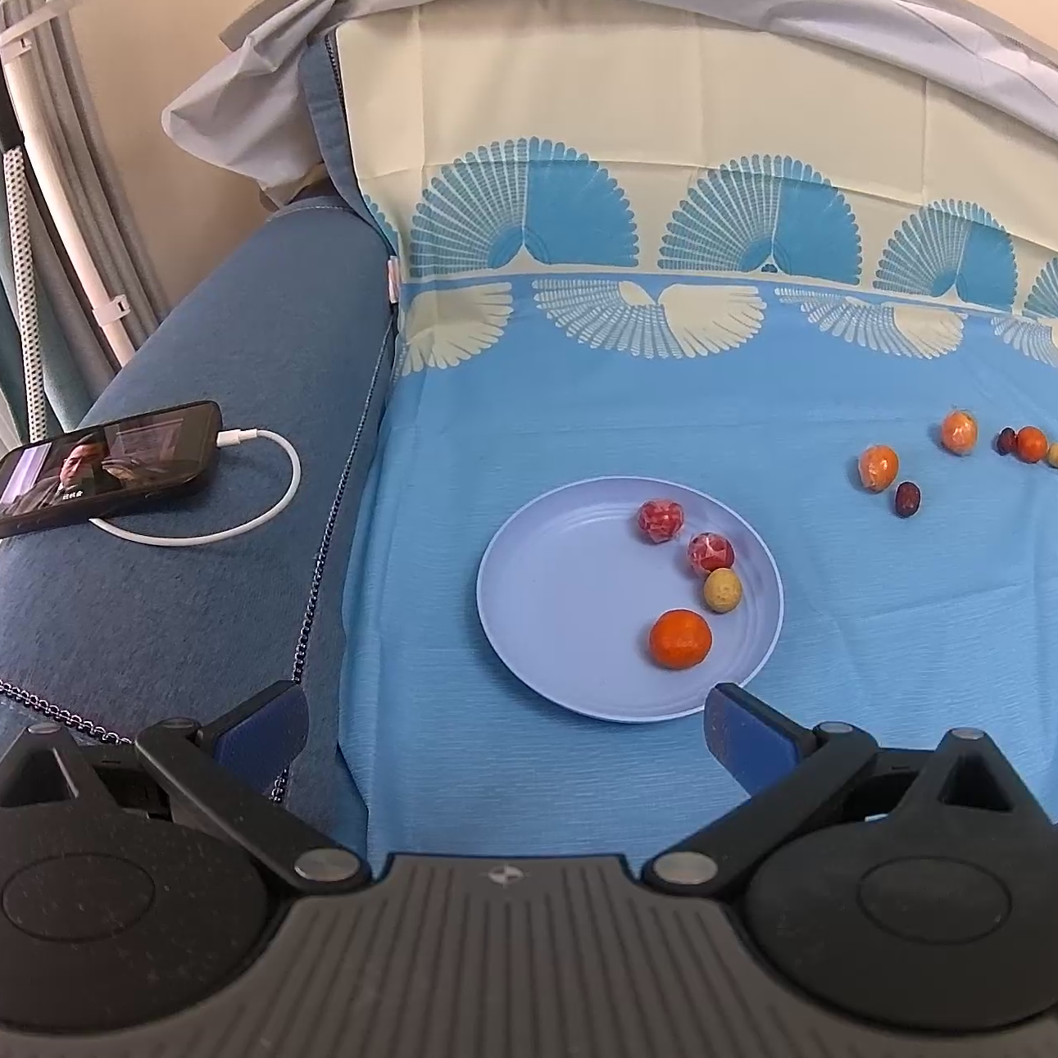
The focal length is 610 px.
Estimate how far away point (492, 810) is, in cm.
31.2
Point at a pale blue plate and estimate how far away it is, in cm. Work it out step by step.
Location: (575, 586)
Opposite edges: (477, 599), (783, 599)
Apparent size = 783 - 477 = 306 px
Actual size ≈ 19.8 cm
Depth = focal length × actual size / apparent size = 610 × 19.8 / 306 = 39.5 cm
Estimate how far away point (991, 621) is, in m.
0.344
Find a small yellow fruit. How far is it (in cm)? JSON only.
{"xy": [721, 589], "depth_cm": 37.9}
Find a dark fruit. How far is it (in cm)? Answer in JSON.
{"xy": [907, 493], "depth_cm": 42.3}
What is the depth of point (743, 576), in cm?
39.5
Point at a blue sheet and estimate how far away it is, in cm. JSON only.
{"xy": [939, 619], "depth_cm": 35.7}
